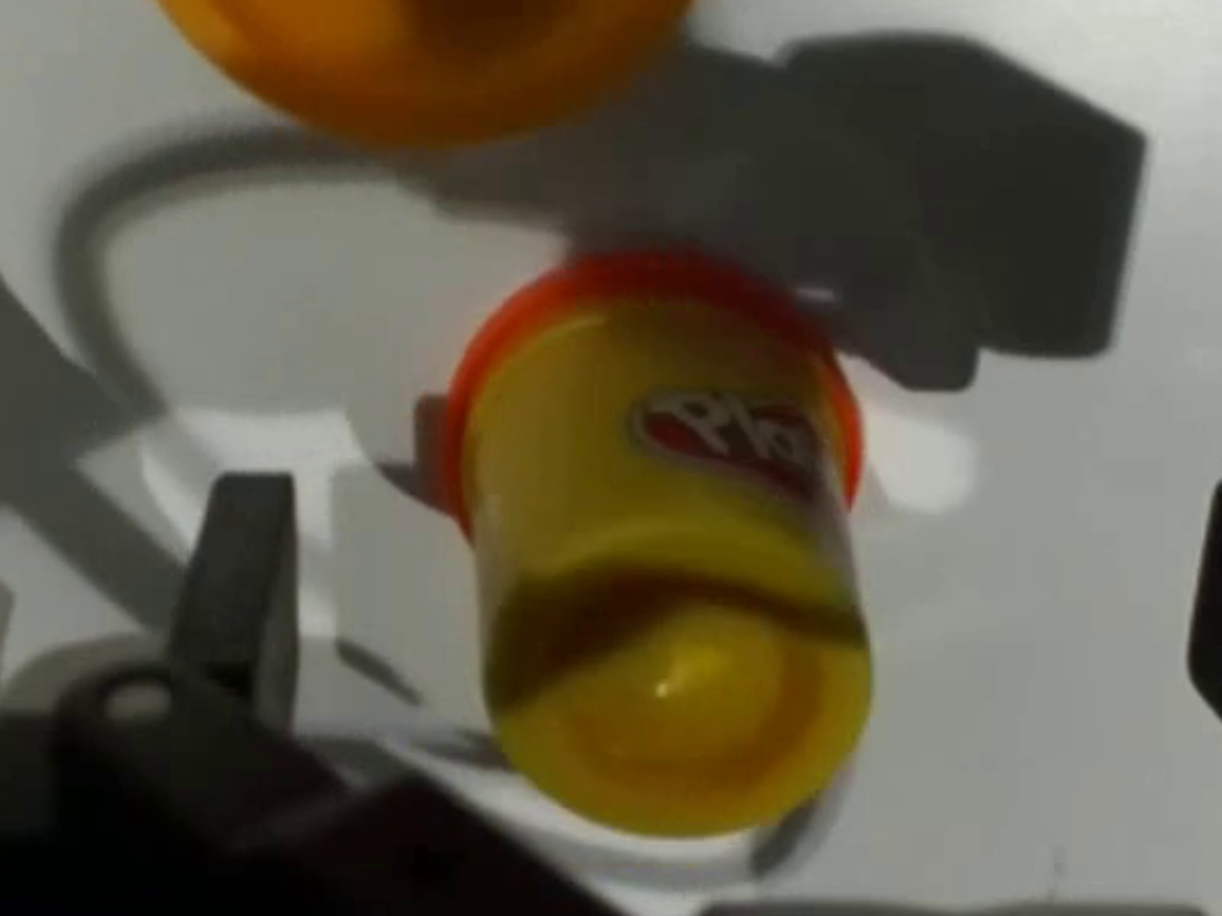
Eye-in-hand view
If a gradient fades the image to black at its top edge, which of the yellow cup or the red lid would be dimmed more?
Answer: the red lid
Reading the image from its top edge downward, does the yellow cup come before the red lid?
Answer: no
